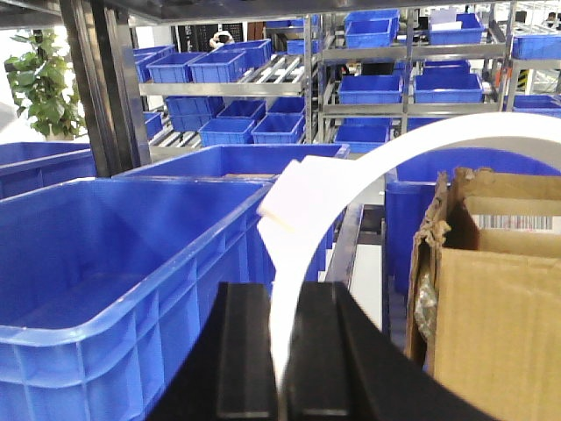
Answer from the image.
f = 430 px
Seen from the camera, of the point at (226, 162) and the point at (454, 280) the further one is the point at (226, 162).
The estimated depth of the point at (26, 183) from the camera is eighty-two centimetres.
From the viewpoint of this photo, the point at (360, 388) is eight centimetres away.
